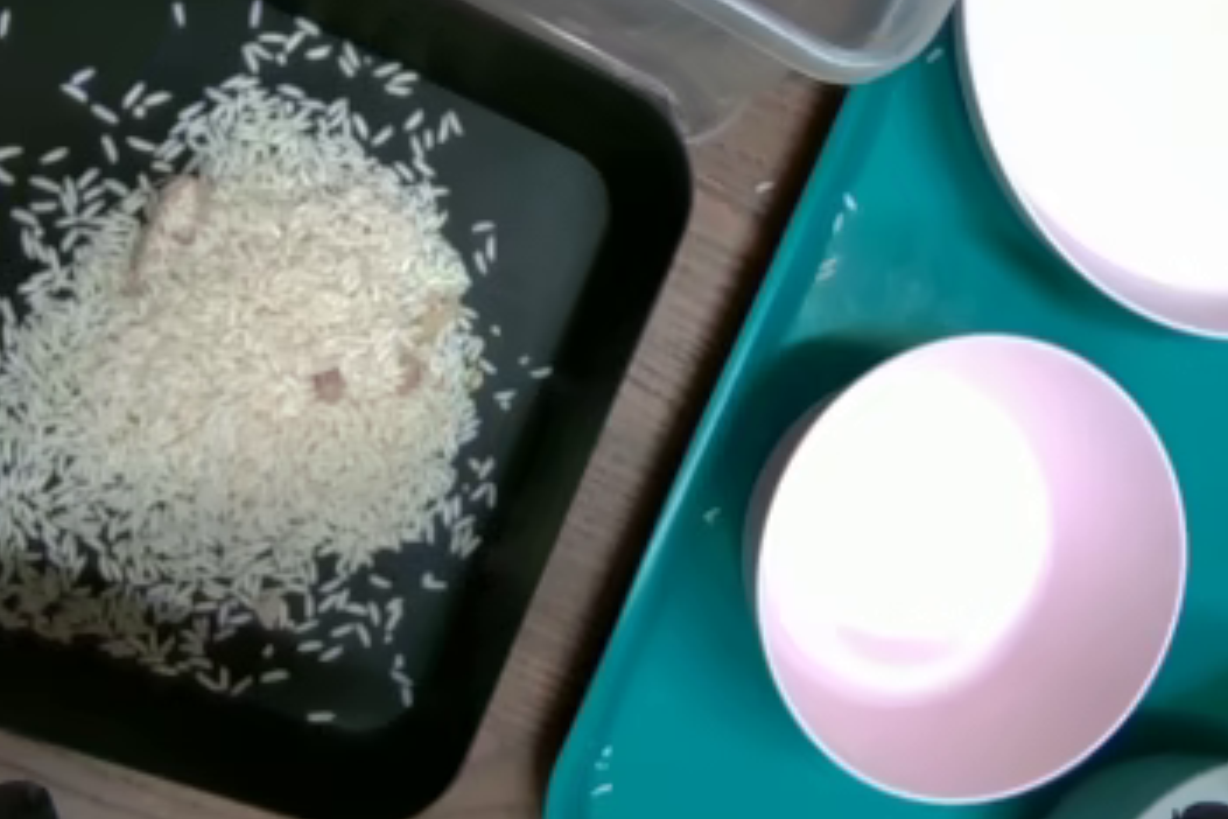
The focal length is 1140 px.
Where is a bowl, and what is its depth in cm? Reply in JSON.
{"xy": [967, 558], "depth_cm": 32.6}
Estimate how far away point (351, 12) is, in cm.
27.6
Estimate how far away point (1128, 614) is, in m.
0.307
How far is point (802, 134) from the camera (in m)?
0.318
